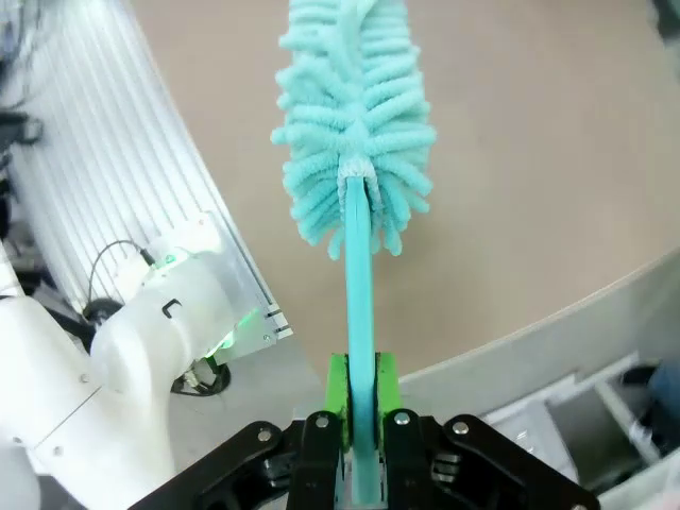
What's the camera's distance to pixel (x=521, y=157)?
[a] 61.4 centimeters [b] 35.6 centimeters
b
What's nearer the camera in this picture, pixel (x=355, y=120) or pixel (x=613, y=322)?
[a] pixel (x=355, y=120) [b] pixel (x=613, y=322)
a
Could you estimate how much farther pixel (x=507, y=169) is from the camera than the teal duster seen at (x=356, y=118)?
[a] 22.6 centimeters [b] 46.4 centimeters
a
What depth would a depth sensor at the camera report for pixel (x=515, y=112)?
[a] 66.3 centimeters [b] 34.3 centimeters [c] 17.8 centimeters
b
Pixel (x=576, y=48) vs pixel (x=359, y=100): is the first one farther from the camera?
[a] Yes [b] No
a
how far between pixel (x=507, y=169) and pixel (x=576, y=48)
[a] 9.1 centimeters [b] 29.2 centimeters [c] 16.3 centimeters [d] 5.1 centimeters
c
